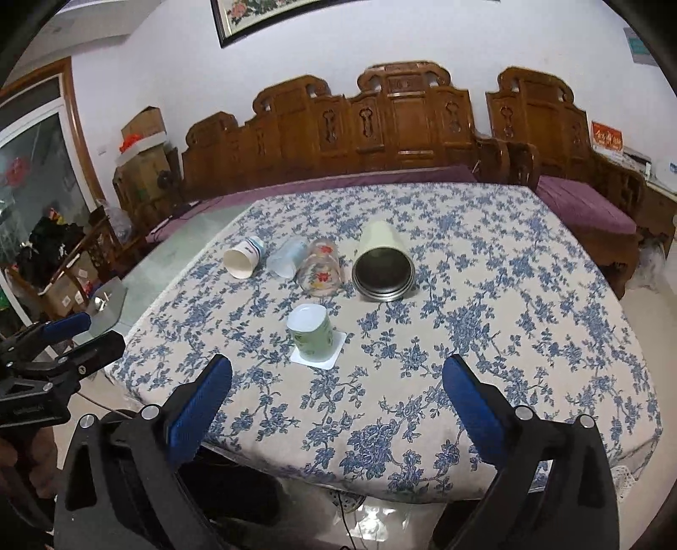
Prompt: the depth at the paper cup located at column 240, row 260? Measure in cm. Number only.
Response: 50.1

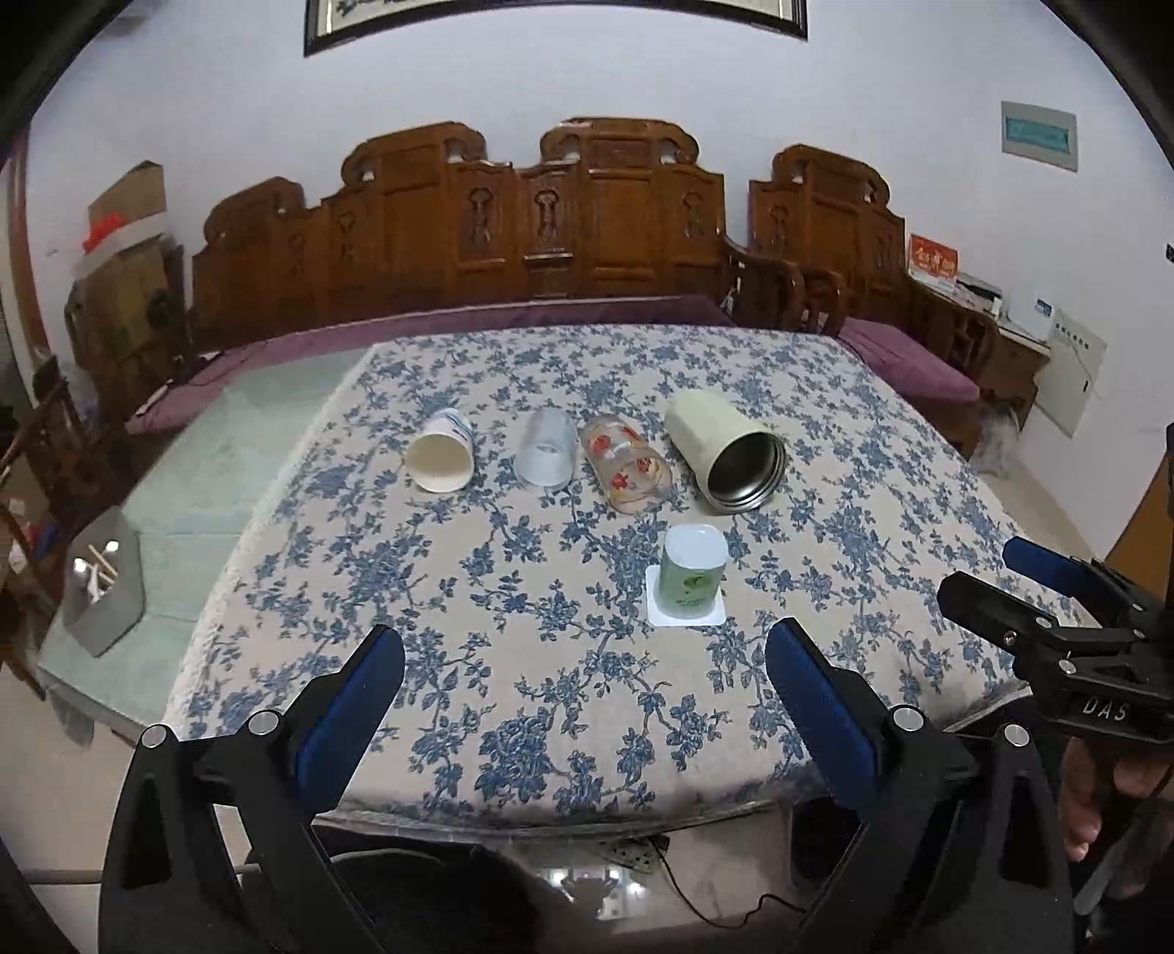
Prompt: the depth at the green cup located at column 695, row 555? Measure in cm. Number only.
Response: 31.3

